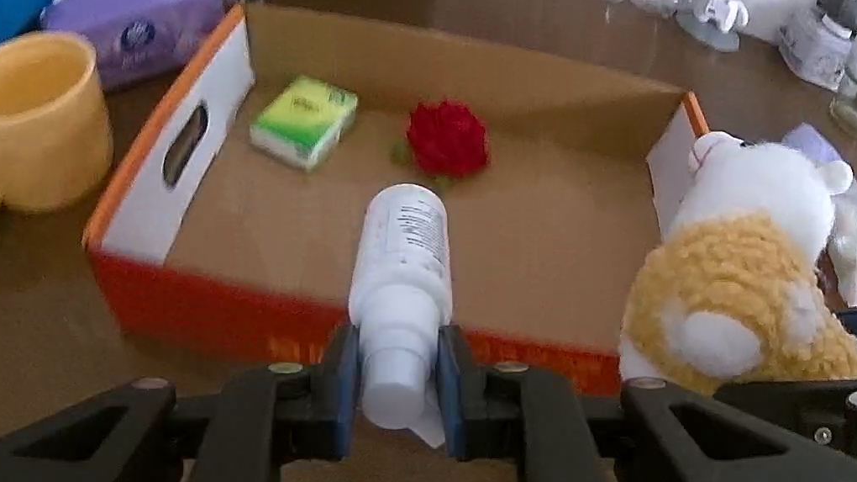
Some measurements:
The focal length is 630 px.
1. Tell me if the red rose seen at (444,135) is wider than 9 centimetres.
No.
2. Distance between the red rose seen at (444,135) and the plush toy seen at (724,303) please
26.9 centimetres.
